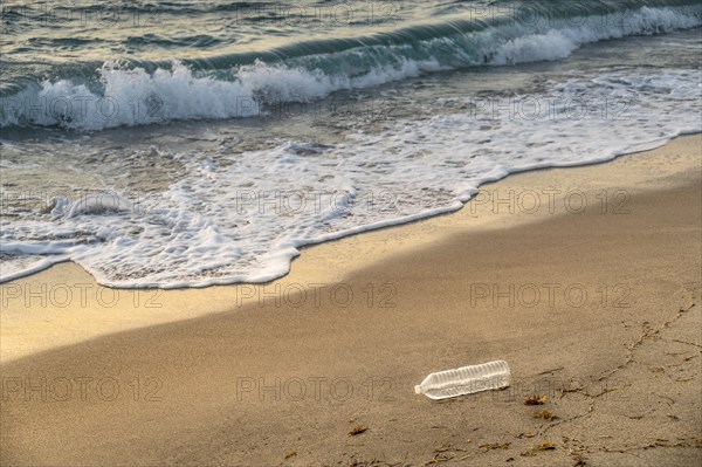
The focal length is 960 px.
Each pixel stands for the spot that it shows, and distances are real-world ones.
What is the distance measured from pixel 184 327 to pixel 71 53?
26.8 feet

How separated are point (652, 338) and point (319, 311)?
1.95 metres

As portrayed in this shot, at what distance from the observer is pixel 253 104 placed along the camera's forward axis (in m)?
11.8

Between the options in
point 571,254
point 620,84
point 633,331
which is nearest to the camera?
point 633,331

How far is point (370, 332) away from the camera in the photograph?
5.52 metres

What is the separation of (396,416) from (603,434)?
955 millimetres

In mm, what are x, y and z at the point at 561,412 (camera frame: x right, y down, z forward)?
(983, 838, 4477)

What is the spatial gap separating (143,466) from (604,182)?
17.7ft

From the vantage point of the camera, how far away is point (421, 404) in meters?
4.65

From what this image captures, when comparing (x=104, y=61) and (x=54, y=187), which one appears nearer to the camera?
(x=54, y=187)

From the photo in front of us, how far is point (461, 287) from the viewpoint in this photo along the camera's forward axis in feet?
20.3

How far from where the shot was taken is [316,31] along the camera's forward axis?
14.6 meters

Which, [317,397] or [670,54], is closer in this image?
[317,397]

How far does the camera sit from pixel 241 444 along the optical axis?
4410 millimetres

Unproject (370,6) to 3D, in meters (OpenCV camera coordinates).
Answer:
(0.33, -3.82, 16.11)

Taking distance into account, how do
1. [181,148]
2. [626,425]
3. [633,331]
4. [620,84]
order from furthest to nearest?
1. [620,84]
2. [181,148]
3. [633,331]
4. [626,425]

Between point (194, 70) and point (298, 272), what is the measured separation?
673 centimetres

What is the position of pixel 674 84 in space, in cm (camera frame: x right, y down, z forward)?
(406, -186, 1201)

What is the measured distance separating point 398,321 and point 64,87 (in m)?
7.55

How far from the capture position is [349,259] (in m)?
6.81

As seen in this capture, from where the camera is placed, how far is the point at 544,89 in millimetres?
12328

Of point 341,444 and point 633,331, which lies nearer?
point 341,444

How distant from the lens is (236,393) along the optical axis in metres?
4.88
